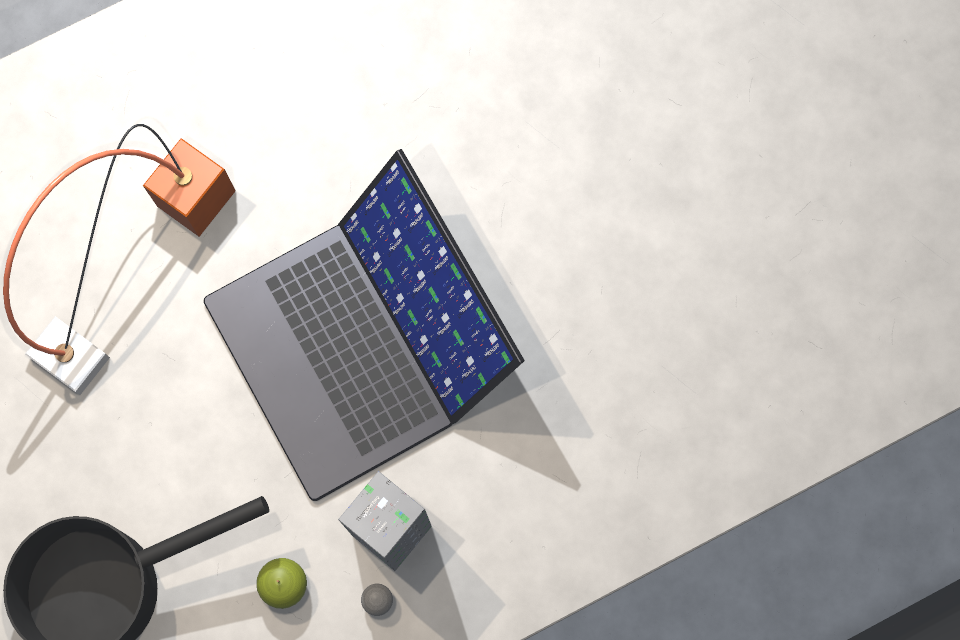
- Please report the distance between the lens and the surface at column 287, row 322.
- 7.3 feet, roughly.
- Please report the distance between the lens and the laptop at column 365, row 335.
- 7.3 feet, roughly.
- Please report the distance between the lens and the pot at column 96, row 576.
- 7.1 feet, roughly.
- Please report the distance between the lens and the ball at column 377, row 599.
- 6.9 feet, roughly.
